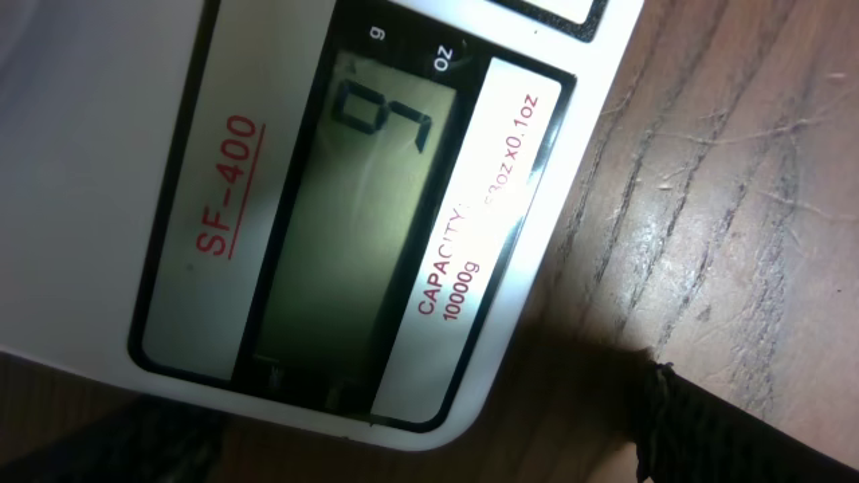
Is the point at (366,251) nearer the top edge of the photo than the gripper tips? yes
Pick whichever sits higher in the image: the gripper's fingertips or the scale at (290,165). the scale at (290,165)
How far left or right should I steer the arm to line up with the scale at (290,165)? 2.2 centimeters to the left
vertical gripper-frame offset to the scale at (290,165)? 5.2 centimeters up
